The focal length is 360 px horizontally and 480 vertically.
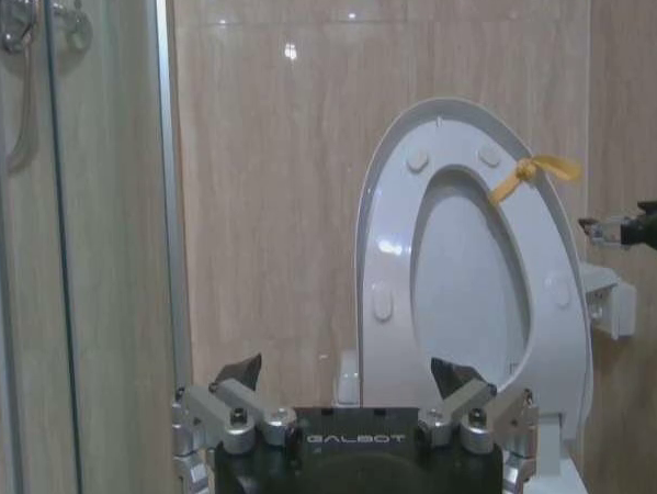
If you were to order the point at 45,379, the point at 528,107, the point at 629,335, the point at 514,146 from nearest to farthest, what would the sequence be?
the point at 45,379 < the point at 514,146 < the point at 629,335 < the point at 528,107

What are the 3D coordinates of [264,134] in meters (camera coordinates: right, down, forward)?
(-0.159, -0.209, 0.898)

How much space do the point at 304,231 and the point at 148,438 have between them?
50.2cm

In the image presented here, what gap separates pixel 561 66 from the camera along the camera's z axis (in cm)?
91.7

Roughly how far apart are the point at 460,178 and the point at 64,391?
693 mm

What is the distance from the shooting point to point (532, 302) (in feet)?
1.885

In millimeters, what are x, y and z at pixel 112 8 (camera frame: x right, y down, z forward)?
(-488, -404, 821)

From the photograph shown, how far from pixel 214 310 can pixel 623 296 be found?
96.9cm

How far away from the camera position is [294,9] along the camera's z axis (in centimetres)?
89.6

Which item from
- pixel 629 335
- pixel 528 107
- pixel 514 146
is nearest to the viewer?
pixel 514 146

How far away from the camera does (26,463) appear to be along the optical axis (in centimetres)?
49.0

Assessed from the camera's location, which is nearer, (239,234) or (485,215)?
(485,215)

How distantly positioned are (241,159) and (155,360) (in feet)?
1.346

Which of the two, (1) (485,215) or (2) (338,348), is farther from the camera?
(2) (338,348)

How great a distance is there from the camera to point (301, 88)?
896 millimetres

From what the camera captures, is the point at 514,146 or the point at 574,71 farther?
the point at 574,71

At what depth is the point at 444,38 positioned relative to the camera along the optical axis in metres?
0.901

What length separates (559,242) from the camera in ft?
1.950

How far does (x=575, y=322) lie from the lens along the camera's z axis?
1.860ft

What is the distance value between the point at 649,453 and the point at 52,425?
1.155 meters

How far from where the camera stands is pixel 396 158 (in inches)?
24.93

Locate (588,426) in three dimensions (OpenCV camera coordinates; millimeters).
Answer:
(704, 364, 948)
